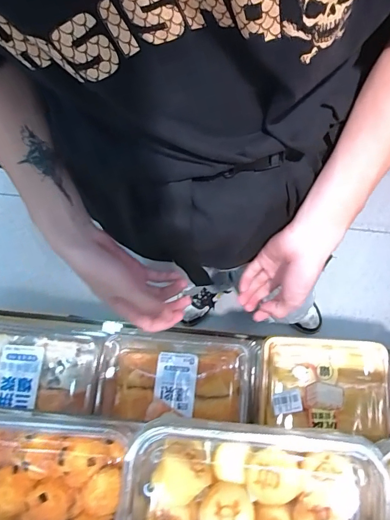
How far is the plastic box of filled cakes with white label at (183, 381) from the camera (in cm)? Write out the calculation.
Endpoints: (98, 372), (251, 380)
True span ≈ 22.5 cm
Span in pixels = √((251 − 98)² + (380 − 372)²) = 153 px
Focal length ≈ 380 px
Distance = focal length × true span ÷ span in pixels = 380 × 22.5 ÷ 153 = 55.9 cm
